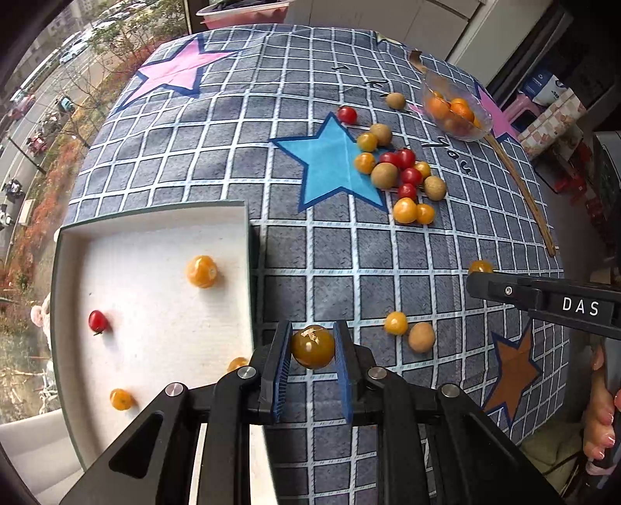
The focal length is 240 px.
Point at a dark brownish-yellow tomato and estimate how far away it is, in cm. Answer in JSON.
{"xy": [313, 342], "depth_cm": 10.7}
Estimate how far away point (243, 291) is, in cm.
18.7
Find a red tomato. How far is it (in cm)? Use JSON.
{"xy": [346, 114], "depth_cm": 23.3}
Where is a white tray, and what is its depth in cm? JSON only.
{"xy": [121, 265], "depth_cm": 17.3}
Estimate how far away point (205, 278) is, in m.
0.166
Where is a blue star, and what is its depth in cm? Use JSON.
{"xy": [326, 155], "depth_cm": 23.2}
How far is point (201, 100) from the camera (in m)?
0.223
